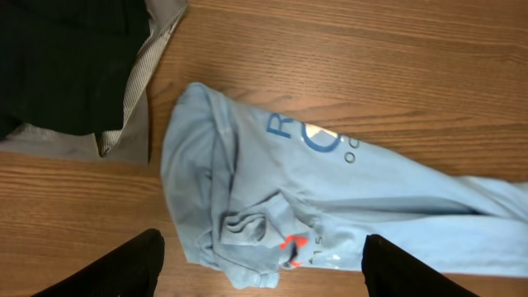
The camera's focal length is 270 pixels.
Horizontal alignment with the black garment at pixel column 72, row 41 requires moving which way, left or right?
left
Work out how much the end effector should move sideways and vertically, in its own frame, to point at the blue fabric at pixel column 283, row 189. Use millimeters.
26 mm to the right, then 134 mm down
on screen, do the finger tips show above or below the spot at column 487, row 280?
above
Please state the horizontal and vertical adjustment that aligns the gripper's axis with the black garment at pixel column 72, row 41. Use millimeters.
147 mm to the left, then 56 mm up
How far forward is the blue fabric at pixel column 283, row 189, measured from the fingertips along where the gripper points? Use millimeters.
about 227 mm
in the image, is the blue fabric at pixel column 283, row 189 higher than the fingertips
yes
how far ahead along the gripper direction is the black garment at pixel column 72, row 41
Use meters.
about 0.147 m
